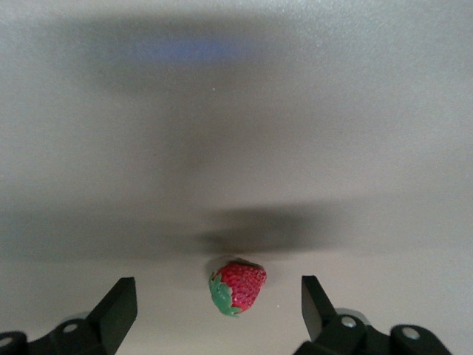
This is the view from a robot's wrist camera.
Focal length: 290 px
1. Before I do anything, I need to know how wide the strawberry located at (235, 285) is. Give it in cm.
3.8 centimetres.
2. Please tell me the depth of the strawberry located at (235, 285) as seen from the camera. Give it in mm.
171 millimetres.
